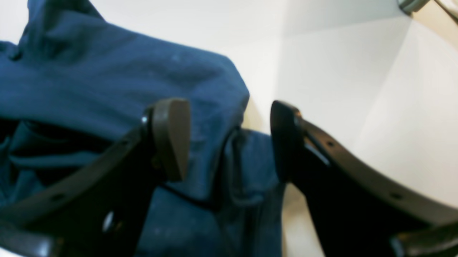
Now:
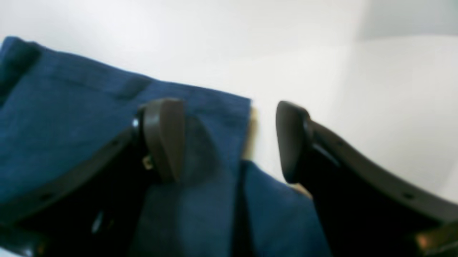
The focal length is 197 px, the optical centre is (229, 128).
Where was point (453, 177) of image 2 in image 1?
[366, 112]
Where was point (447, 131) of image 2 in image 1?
[352, 84]
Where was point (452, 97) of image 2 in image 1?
[349, 65]
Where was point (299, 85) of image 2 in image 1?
[250, 63]
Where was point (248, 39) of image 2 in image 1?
[214, 40]
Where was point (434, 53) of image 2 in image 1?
[329, 42]
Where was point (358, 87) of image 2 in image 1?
[288, 62]
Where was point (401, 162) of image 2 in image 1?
[328, 105]
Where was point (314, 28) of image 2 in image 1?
[253, 32]
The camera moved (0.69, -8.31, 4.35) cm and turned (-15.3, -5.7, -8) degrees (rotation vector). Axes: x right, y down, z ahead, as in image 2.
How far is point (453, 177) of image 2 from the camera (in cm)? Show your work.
Match in image 1: (366, 112)
Lens distortion: too large to triangulate
Depth ≈ 13.8 cm
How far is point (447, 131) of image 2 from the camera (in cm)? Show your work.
Match in image 1: (352, 84)
Lens distortion: too large to triangulate
Depth ≈ 13.8 cm
